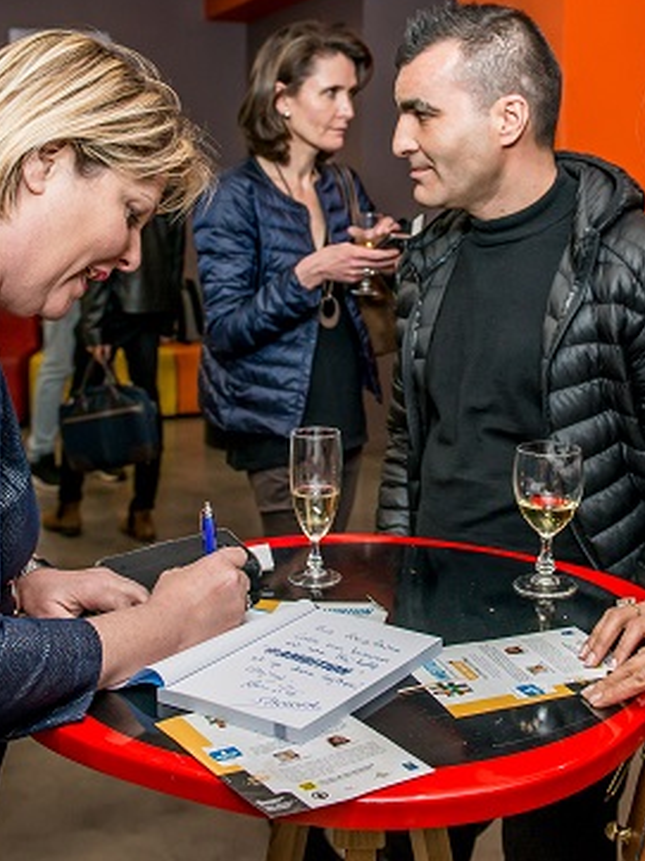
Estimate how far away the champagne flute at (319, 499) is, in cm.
174.3
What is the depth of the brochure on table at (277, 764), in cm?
116.2
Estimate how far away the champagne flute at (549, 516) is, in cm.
168.4
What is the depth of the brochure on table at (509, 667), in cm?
140.0
